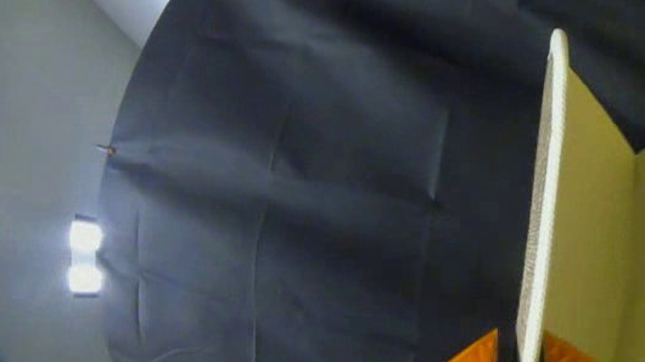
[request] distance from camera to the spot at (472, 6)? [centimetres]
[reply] 75.8cm.
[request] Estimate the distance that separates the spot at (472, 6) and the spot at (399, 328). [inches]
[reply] 32.0in.
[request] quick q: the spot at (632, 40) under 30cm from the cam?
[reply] No.
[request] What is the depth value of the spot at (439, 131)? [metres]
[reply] 0.789m.
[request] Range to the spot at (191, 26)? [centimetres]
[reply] 110.2cm.
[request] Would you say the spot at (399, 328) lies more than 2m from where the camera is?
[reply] No.
